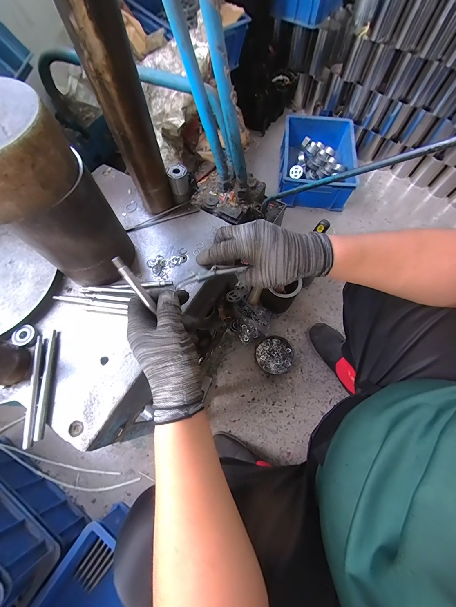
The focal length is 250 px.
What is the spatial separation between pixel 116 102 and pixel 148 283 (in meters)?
0.261

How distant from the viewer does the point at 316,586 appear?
0.312m

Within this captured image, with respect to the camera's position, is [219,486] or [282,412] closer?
[219,486]

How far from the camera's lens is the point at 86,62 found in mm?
290

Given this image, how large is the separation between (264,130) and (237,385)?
1265 millimetres

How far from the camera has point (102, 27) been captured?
0.266 metres

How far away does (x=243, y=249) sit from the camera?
314 mm

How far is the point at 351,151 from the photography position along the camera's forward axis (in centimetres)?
103.5

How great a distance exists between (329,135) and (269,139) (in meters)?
0.305

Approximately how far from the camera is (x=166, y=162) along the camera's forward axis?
630 mm

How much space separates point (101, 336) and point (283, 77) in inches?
60.04

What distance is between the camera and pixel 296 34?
3.713 feet

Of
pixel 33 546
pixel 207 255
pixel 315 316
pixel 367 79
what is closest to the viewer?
pixel 207 255

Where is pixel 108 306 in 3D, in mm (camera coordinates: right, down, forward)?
(-205, 5, 421)

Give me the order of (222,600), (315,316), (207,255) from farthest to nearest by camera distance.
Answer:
(315,316) → (207,255) → (222,600)

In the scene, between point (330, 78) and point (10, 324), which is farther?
point (330, 78)

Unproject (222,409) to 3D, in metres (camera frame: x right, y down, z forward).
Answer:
(-0.017, 0.335, 0.777)

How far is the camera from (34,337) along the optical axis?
0.414m

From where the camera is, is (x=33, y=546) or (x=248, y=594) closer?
(x=248, y=594)

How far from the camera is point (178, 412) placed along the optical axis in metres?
0.260

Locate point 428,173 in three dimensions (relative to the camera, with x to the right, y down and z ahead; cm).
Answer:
(85.2, -55.1, 104.6)

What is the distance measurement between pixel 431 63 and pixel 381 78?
0.179 meters

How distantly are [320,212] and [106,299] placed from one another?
0.983 m
